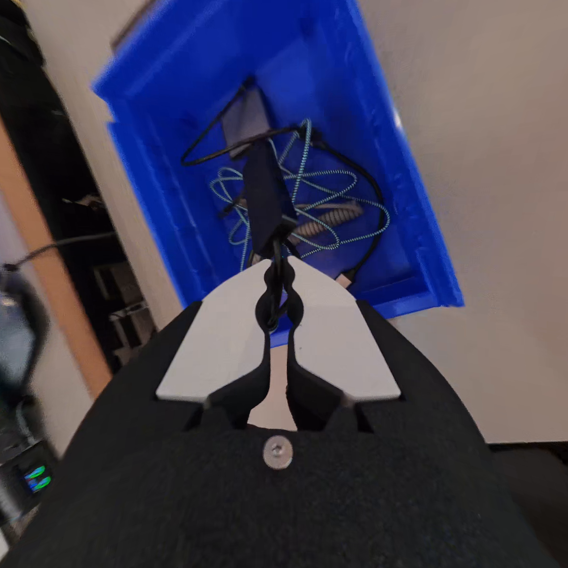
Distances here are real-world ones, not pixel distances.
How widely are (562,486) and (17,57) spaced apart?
1272 mm

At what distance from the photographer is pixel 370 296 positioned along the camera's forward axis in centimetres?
25.5

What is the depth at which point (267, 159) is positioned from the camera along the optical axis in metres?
0.16

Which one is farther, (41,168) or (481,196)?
(41,168)

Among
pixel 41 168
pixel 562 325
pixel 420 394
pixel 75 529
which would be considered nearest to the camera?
pixel 75 529

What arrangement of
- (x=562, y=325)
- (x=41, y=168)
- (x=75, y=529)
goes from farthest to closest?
(x=41, y=168) → (x=562, y=325) → (x=75, y=529)

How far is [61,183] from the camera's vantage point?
43.0 centimetres

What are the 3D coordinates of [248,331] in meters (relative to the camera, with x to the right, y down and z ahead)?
(-0.011, 0.015, 0.082)

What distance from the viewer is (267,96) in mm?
265

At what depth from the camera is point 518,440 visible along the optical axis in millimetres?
249

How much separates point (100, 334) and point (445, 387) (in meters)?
0.44

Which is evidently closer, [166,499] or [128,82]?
[166,499]

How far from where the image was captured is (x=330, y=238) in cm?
27.2

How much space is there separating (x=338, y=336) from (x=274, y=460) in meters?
0.04

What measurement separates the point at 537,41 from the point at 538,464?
1.335 feet

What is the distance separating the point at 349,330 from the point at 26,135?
0.62 metres

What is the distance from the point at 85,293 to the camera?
378 mm

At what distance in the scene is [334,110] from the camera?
24.5cm

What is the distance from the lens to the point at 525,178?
207 mm

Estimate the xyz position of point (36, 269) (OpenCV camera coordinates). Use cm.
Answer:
(-31.2, -1.9, 31.2)

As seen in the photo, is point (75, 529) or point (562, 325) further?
point (562, 325)

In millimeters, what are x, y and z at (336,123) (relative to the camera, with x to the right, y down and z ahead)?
(53, -161, 247)

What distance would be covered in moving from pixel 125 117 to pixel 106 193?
0.615ft
